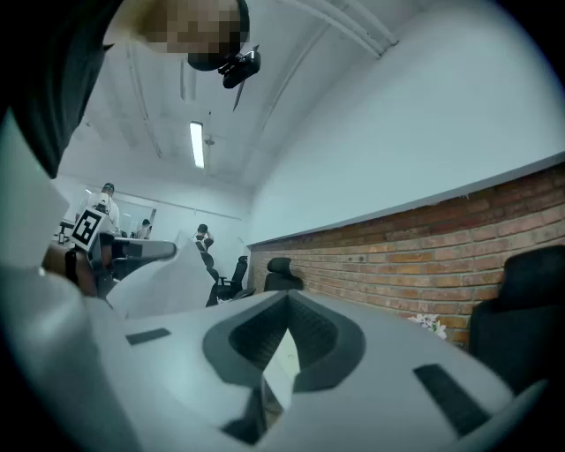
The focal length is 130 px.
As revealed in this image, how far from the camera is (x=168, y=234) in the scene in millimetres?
2824

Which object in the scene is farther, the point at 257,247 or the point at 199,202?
the point at 199,202

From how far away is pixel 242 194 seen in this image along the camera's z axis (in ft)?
12.767

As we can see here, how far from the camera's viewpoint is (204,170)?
10.871 ft

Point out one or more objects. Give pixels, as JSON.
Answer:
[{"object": "paper", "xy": [168, 277]}]

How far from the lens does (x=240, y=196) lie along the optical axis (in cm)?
386.1

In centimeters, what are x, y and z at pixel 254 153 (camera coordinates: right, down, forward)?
(-62.8, -151.7, 260.8)

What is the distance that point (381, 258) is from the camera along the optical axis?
2.089 feet

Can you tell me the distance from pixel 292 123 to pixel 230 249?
3.230m

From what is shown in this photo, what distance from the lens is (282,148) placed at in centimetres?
229.6

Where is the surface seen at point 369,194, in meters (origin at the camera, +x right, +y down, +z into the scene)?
(0.464, -0.162, 0.645)

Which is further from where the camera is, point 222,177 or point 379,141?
point 222,177

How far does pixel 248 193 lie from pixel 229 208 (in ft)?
2.498

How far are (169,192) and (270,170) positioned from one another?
290.3 centimetres

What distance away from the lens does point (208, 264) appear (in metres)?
1.235

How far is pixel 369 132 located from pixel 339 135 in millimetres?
320

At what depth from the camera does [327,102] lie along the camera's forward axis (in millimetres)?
1192

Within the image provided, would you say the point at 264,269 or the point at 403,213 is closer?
the point at 403,213
